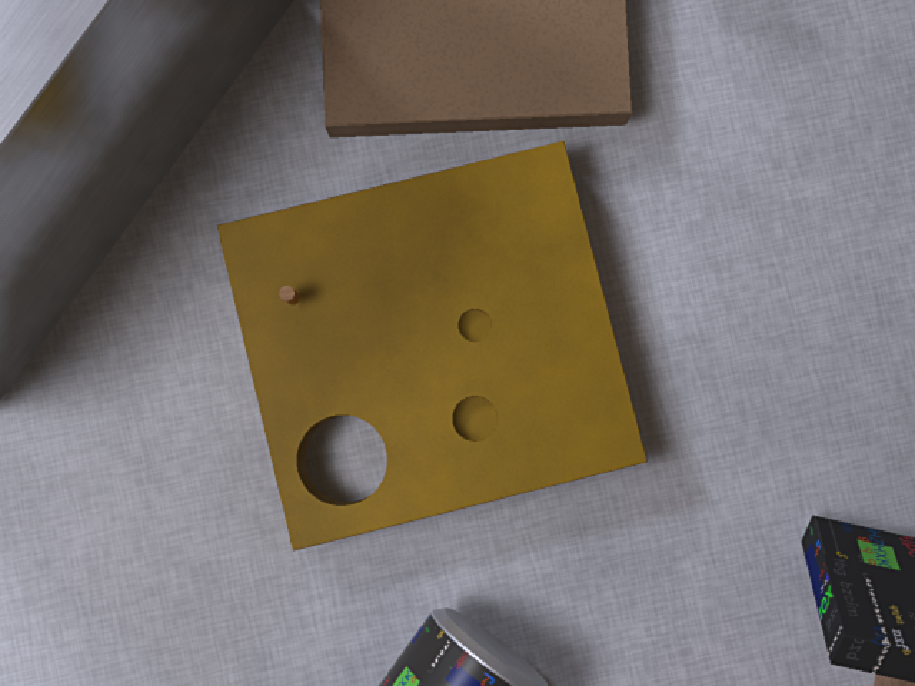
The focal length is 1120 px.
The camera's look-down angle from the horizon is 86 degrees.
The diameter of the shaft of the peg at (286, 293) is 0.7cm.
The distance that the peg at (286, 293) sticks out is 1.9cm.
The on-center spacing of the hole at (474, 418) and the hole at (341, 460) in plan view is 6.5cm.
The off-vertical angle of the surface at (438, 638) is 38 degrees.
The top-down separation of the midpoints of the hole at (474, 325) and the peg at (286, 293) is 8.6cm.
